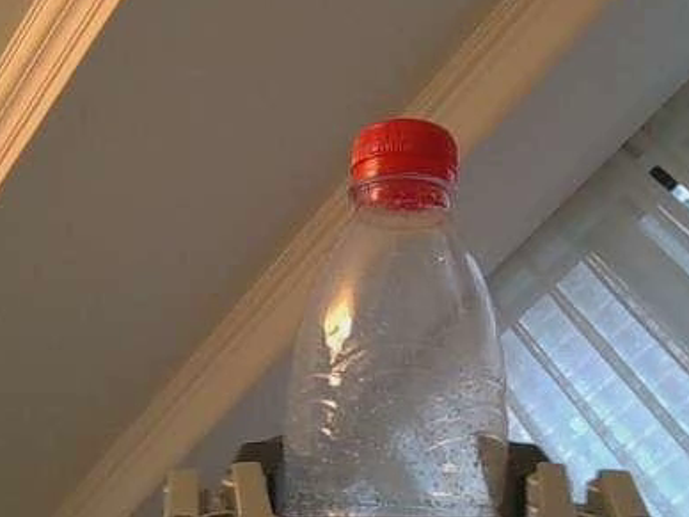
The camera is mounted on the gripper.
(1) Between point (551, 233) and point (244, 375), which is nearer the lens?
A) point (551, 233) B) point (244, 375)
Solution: B
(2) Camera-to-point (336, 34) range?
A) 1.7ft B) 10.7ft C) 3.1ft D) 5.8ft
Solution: D
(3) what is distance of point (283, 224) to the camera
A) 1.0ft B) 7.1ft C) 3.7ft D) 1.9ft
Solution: B
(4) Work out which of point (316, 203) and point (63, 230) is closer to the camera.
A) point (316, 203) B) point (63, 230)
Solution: B
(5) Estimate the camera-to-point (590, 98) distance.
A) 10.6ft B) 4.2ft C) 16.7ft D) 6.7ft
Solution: D
